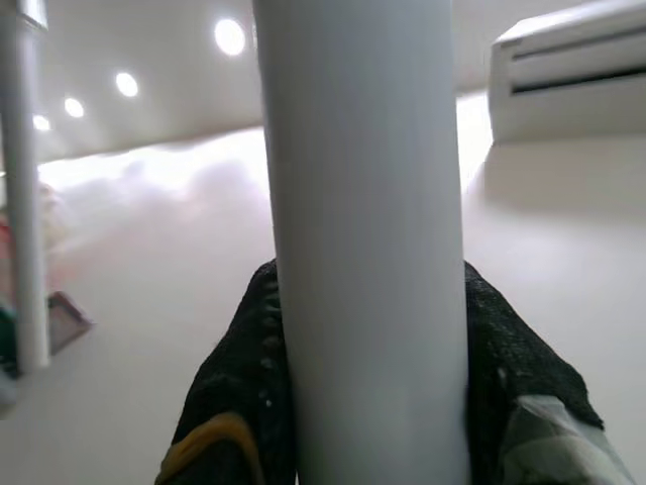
Question: What's the distance to the white table leg at (363,254) from the camera position? (Unit: cm) Return JSON.
Answer: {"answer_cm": 5.7}

Question: At what distance from the camera does point (445,461) appear? (Unit: cm) Return JSON.
Answer: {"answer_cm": 6.2}

Question: is point (386,49) further away than 10 cm from cam
Return JSON.
Answer: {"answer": false}

